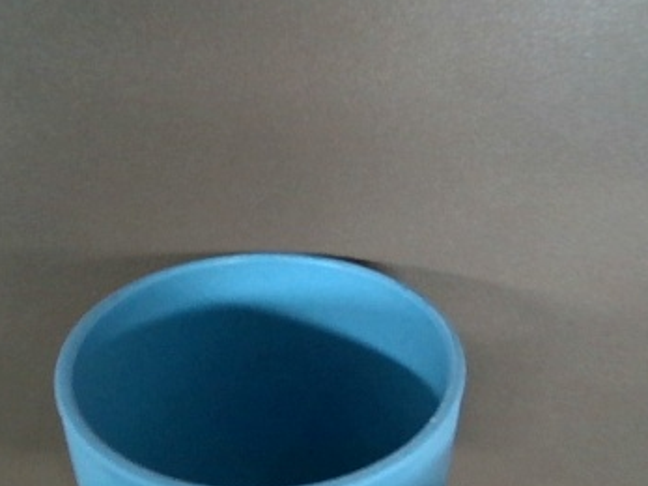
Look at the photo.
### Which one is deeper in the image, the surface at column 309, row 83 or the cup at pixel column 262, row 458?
Depth comparison of the cup at pixel column 262, row 458 and the surface at column 309, row 83: the farther is the cup at pixel column 262, row 458.

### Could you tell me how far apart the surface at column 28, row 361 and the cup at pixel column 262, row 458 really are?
Straight-line distance, the surface at column 28, row 361 to the cup at pixel column 262, row 458: 6.5 cm.

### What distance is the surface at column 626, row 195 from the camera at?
In camera coordinates, the surface at column 626, row 195 has a depth of 16.1 cm.

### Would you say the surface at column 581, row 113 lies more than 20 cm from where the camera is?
no

